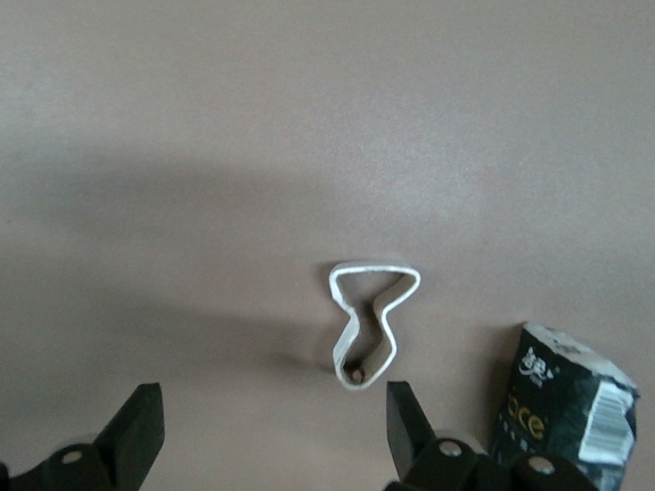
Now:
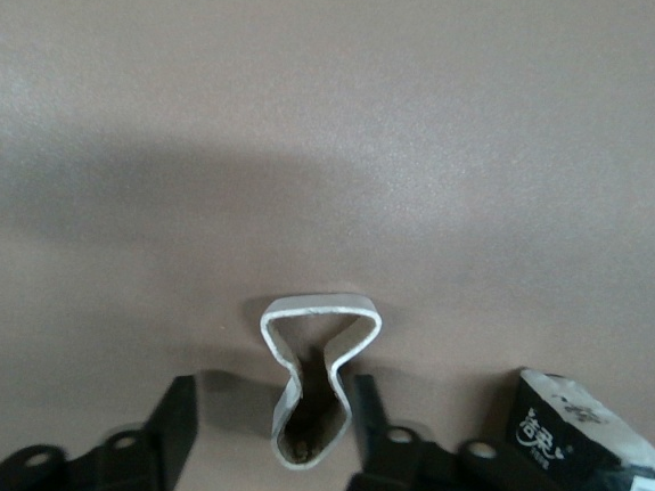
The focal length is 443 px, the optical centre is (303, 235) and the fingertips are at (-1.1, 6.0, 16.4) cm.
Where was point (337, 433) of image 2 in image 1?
[385, 362]
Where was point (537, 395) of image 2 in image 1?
[535, 339]
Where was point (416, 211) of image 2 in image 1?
[445, 199]
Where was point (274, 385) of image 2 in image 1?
[336, 326]
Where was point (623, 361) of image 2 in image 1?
[603, 318]
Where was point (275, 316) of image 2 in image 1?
[342, 272]
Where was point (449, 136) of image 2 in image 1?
[471, 142]
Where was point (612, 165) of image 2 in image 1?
[596, 167]
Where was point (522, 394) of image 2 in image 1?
[524, 339]
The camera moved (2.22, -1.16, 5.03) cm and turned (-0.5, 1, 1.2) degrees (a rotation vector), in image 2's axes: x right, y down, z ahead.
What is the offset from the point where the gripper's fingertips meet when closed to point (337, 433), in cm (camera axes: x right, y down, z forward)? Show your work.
In image 1: (385, 362)
Lens distortion: small
Corrected for the turn = (385, 362) rotated by (0.5, -1, -1.2) degrees = (379, 356)
Disparity in y = 356 - 433 = -77 px
Pixels from centre = 356 - 235 = 121 px
Depth = (focal length * move down - pixels from centre * move ahead) / disparity = (443 * (-1.16) - 121 * 5.03) / (-77) = (-513.88 - 608.63) / (-77) = -1122.51 / (-77) = 14.6 cm
Right of the camera = (x - centre x) * depth / focal length = (337 - 303) * 14.6 / 443 = 1.1 cm
Down from the camera = (y - centre y) * depth / focal length = (433 - 235) * 14.6 / 443 = 6.5 cm
From the fingertips = (right, down, depth) - fingertips = (1.1, 6.5, 14.6) - (-1.1, 6.0, 16.4) = (2.2, 0.5, -1.8) cm
Would closing now pinch that exact spot? maybe
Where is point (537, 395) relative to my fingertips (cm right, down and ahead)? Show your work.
In image 1: (535, 339)
Lens distortion: small
Corrected for the turn = (535, 339) rotated by (0.5, -1, -1.2) degrees = (527, 329)
Disparity in y = 329 - 395 = -66 px
Pixels from centre = 329 - 235 = 94 px
Depth = (focal length * move down - pixels from centre * move ahead) / disparity = (443 * (-1.16) - 94 * 5.03) / (-66) = (-513.88 - 472.82) / (-66) = -986.7 / (-66) = 15.0 cm
Right of the camera = (x - centre x) * depth / focal length = (537 - 303) * 15.0 / 443 = 7.9 cm
Down from the camera = (y - centre y) * depth / focal length = (395 - 235) * 15.0 / 443 = 5.4 cm
From the fingertips = (right, down, depth) - fingertips = (7.9, 5.4, 15.0) - (-1.1, 6.0, 16.4) = (9.0, -0.6, -1.4) cm
Would closing now pinch that exact spot? no
